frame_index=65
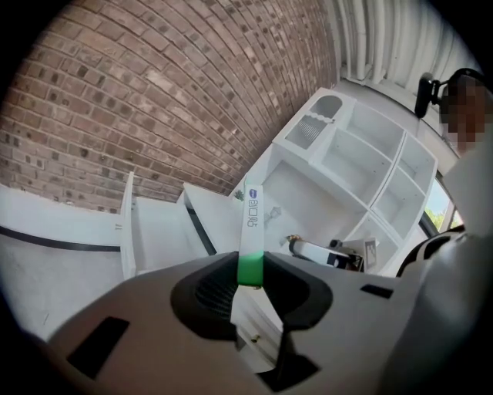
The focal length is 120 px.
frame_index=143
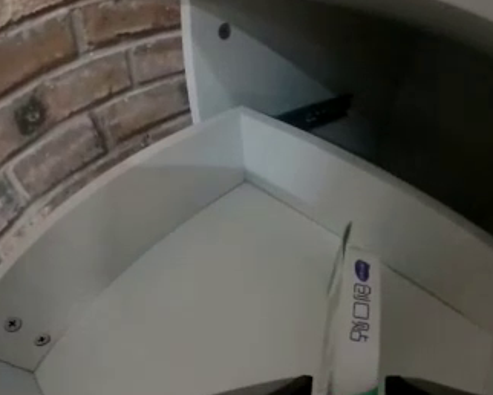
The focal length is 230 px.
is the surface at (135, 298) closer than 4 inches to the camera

no

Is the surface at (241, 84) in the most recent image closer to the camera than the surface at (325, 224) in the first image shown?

yes

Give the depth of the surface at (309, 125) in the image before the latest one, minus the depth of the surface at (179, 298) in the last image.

18.9 inches

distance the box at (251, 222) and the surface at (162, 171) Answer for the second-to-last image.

25.9 inches

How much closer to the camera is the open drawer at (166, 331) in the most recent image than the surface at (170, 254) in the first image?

8.4 inches

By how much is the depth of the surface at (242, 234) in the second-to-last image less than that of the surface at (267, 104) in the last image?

7.0 inches

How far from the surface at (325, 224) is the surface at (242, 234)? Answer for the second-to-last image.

33.8 inches

